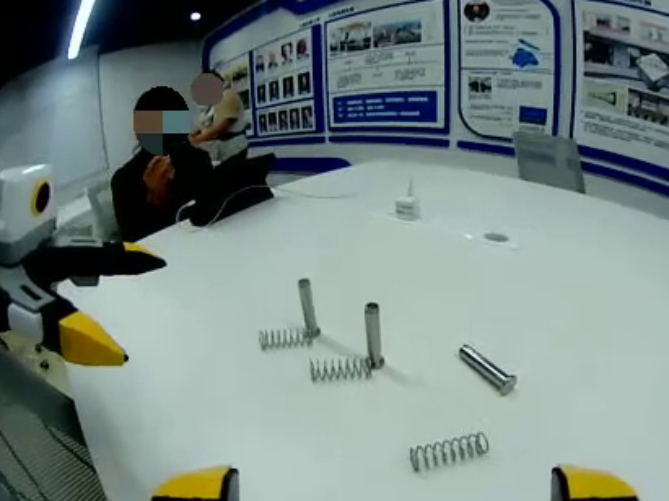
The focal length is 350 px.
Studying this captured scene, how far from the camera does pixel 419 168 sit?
1.153 m

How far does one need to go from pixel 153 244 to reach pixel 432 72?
2.217 m

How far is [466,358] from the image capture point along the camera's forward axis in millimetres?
265

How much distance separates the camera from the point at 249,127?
3903 mm

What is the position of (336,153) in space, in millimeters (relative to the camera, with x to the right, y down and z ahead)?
(-8, -906, 3117)

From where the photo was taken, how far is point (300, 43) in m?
2.899

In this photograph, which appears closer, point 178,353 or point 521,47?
point 178,353

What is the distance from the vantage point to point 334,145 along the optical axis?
121.94 inches

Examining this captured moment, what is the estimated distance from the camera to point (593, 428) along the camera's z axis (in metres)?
0.172

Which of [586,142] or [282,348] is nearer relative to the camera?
[282,348]

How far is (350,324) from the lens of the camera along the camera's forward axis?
337 millimetres

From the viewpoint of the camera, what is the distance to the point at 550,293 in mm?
352

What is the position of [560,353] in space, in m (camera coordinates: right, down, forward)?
(0.207, 0.090, 0.255)

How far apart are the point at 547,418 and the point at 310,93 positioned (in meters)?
3.321

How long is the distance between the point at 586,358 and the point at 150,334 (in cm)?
47.3

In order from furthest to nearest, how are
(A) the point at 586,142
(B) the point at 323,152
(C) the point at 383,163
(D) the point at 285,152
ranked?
1. (D) the point at 285,152
2. (B) the point at 323,152
3. (A) the point at 586,142
4. (C) the point at 383,163

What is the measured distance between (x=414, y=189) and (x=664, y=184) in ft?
5.769

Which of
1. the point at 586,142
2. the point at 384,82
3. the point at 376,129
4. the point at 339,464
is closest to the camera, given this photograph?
the point at 339,464

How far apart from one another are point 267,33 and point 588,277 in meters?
3.833

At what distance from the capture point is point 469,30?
1844mm

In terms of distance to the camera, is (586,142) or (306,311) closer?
(306,311)

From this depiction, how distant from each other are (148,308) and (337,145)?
112.22 inches

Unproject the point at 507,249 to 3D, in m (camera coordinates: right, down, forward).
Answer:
(0.261, -0.008, 0.476)
